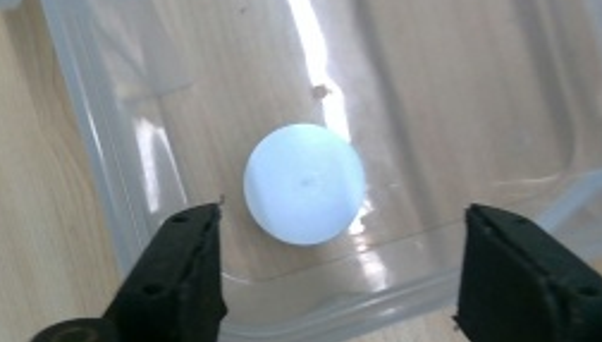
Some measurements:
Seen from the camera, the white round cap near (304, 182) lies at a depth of 17 centimetres.
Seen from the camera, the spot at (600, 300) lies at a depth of 7 centimetres.
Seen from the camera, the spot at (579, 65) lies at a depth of 24 centimetres.
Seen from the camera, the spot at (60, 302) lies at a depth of 21 centimetres.
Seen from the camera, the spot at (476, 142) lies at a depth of 23 centimetres.
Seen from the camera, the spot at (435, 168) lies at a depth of 23 centimetres.
